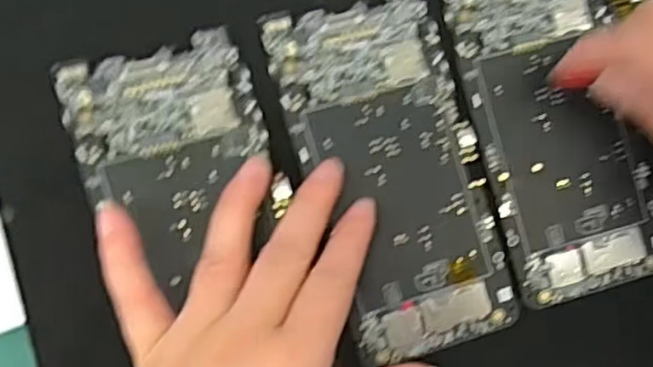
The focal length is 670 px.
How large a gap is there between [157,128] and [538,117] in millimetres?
162

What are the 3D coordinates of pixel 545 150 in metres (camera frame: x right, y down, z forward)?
(0.099, -0.016, 0.291)

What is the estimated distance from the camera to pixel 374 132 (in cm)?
29.8

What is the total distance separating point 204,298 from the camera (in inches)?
10.42

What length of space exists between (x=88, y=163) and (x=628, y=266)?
23.4 cm

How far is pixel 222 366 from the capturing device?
0.801ft

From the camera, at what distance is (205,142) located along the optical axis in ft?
0.989

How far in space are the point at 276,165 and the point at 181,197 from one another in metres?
0.040

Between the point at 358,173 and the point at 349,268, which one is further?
the point at 358,173

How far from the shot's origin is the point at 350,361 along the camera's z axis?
0.958 feet

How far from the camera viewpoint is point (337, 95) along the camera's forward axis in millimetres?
299

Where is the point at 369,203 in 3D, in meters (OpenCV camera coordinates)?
(0.020, 0.009, 0.288)

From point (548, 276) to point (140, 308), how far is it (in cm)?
16.5

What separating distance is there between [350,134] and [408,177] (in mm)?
31

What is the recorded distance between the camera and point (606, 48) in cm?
23.9

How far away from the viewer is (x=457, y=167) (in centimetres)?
29.4

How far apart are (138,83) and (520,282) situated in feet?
0.593

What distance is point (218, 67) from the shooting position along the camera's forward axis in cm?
30.3

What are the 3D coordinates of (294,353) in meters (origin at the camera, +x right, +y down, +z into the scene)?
(-0.010, 0.061, 0.245)

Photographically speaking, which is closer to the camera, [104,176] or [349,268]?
[349,268]
